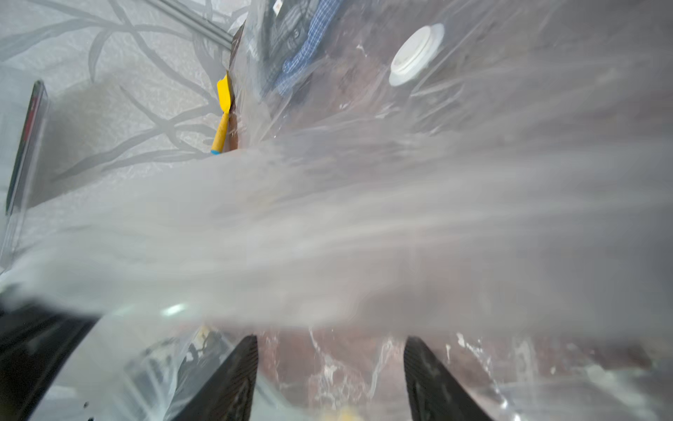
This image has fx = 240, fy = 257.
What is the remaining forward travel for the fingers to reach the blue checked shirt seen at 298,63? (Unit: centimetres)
35.7 centimetres
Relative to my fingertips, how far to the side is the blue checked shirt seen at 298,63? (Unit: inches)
2.1 inches to the left
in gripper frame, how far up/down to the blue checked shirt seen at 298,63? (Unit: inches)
4.5 inches up
